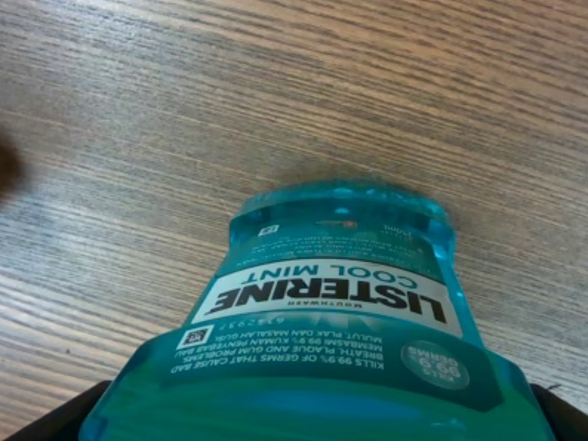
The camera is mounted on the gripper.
From the surface at (273, 162) to the surface at (71, 125) it is 8.0 cm.
Behind the surface at (135, 413), at a greater camera distance, sits the surface at (551, 363), by 12.4 cm.
The surface at (135, 413) and the surface at (461, 27) sit about 15.3 cm from each other.
The surface at (71, 125) sits 19.2 cm from the camera.
The surface at (550, 224) sits 17.8 cm from the camera.
The estimated depth of the surface at (394, 188) from the camera is 18.1 cm.
The picture puts the surface at (461, 27) at a depth of 16.1 cm.
The surface at (273, 162) has a depth from the camera of 18.5 cm.
